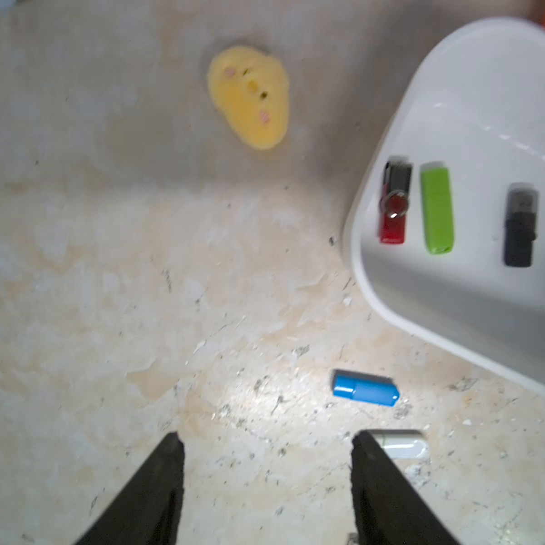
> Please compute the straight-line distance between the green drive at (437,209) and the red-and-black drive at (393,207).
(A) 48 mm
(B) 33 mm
B
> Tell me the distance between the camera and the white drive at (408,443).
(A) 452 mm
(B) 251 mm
B
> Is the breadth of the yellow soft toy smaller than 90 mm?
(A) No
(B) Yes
B
